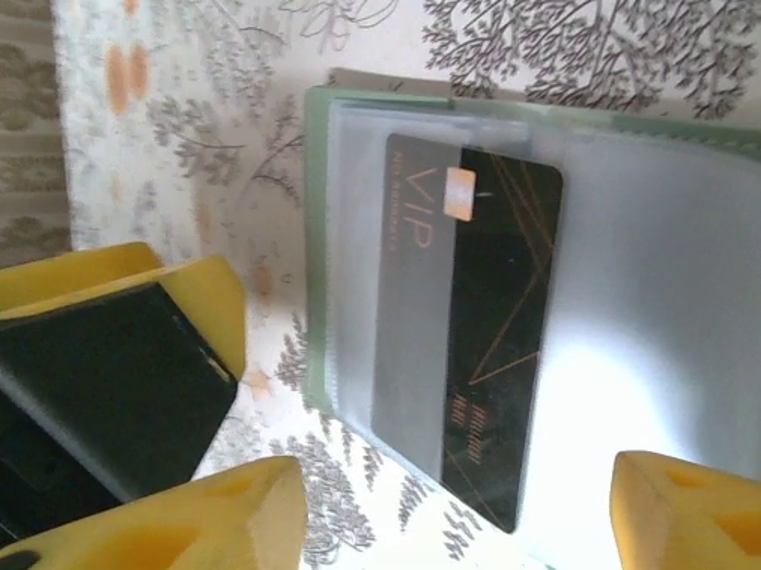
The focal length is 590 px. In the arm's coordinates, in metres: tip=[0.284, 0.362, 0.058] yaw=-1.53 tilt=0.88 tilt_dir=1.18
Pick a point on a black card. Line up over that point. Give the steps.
Black card: at (485, 333)
Spot straight below the gripper: (580, 424)
Offset right in the image ≈ -0.024 m
Offset up in the image ≈ 0.014 m
Image right, in the arm's axes = (cos(yaw), sin(yaw)) = (cos(-1.53), sin(-1.53)) = (0.041, -0.999)
Image up, in the arm's axes = (-sin(yaw), cos(yaw)) = (0.999, 0.041)
Move = offset right × image right + offset up × image up = -0.024 × (0.041, -0.999) + 0.014 × (0.999, 0.041) = (0.013, 0.025) m
New position = tip + move = (0.284, 0.362) + (0.013, 0.025) = (0.297, 0.387) m
Distance to move = √(0.013² + 0.025²) = 0.028 m
Lined up before moving (within 0.02 m)? 0.028 ≥ 0.02, so no
